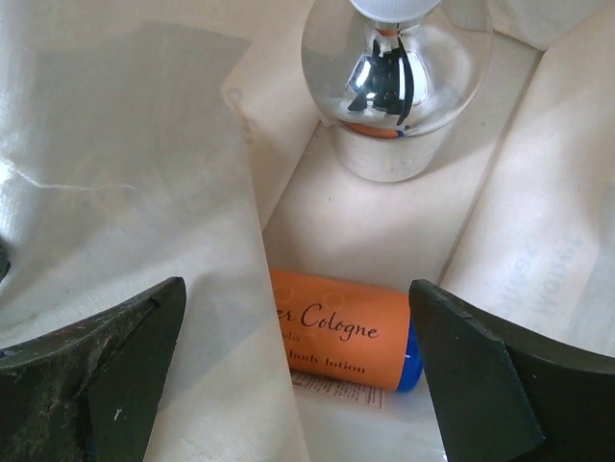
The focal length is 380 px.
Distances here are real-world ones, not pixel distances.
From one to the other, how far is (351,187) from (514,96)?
118 millimetres

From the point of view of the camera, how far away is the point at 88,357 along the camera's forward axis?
0.083 meters

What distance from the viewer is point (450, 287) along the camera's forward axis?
236 mm

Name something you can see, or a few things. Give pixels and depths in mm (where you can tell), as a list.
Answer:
- orange bottle (341, 332): 191 mm
- rounded silver cap (394, 77)

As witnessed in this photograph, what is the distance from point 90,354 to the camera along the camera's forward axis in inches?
3.27

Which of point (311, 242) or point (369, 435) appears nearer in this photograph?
point (369, 435)

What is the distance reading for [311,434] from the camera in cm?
18.3

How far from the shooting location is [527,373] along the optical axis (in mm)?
75

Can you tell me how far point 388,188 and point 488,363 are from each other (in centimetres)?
17.3

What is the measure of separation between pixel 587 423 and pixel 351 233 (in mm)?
199

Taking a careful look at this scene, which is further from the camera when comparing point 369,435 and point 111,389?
point 369,435

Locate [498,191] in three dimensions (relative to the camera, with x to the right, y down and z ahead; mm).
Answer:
(115, -26, 225)

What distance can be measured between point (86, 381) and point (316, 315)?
0.125 m

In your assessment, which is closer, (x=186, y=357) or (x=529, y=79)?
(x=186, y=357)

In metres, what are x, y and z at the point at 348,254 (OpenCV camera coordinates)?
(0.028, 0.014, 0.255)

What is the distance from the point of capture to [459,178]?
242mm

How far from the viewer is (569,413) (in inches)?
2.50

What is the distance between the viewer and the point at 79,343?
0.082 metres
